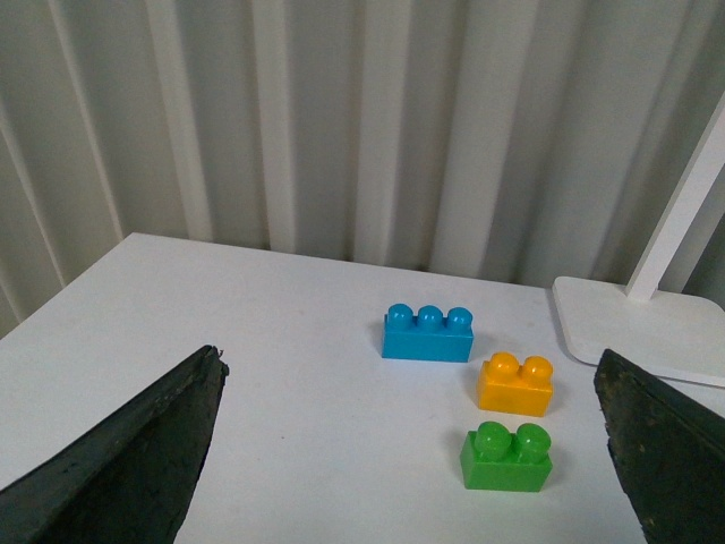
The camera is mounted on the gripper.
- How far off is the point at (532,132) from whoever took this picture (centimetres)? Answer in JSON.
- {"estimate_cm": 61.3}
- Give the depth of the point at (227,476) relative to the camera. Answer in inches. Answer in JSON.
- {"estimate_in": 14.9}
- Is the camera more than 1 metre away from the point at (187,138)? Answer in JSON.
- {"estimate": false}
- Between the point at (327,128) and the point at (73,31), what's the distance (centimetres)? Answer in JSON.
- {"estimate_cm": 36.7}
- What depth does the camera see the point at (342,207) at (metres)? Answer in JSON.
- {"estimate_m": 0.721}
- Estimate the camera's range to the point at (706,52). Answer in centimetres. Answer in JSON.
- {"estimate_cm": 52.9}
